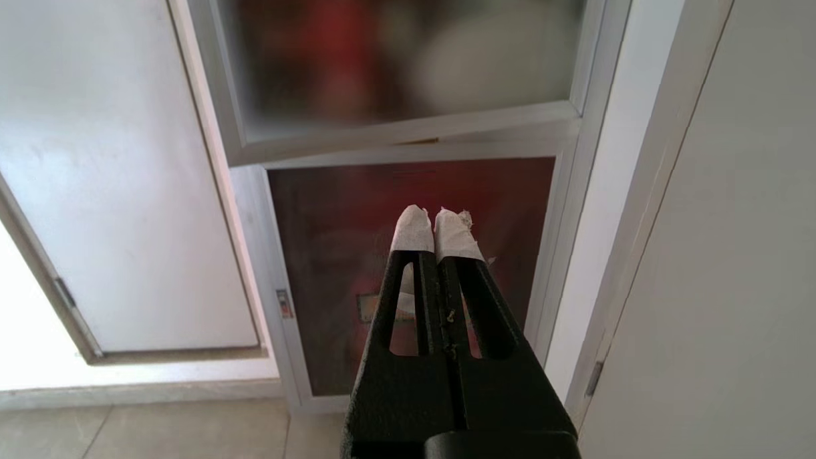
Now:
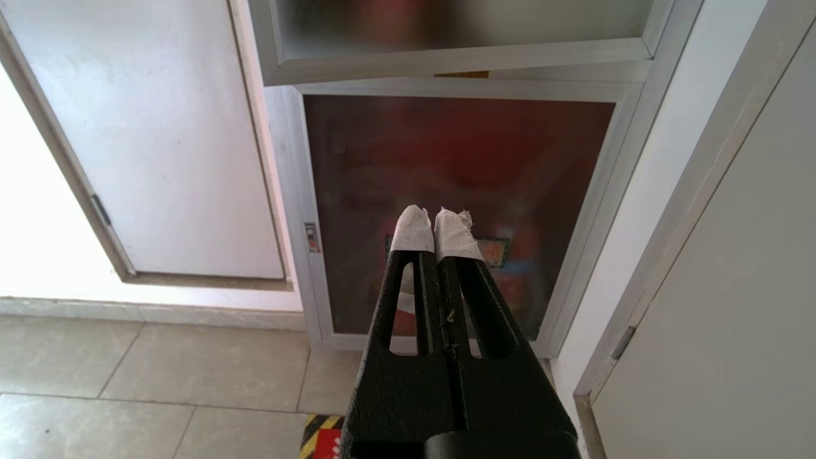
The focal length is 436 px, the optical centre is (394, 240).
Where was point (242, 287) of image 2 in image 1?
[215, 359]
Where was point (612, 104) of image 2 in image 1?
[552, 158]
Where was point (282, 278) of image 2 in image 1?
[256, 345]
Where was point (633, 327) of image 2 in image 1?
[601, 362]
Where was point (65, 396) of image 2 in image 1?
out of view
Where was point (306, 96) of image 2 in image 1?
[270, 171]
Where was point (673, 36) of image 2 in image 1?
[596, 98]
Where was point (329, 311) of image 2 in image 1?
[306, 374]
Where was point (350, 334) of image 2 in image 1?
[330, 396]
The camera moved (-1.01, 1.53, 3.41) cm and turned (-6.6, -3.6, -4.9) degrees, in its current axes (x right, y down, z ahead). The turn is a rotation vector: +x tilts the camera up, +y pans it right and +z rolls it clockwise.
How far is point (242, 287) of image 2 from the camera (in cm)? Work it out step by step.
Match in image 1: (215, 359)
Lens distortion: small
With the camera's turn undone = (215, 359) rotated by (6.6, 3.6, 4.9) degrees = (243, 291)
Parallax in y = 291 - 287 = 4 px, too small to triangulate
Depth by eye ~ 139.4 cm
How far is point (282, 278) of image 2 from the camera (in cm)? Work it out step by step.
Match in image 1: (256, 345)
Lens distortion: small
With the camera's turn undone = (256, 345) rotated by (6.6, 3.6, 4.9) degrees = (282, 281)
Parallax in y = 281 - 278 = 3 px, too small to triangulate
Depth by eye ~ 139.7 cm
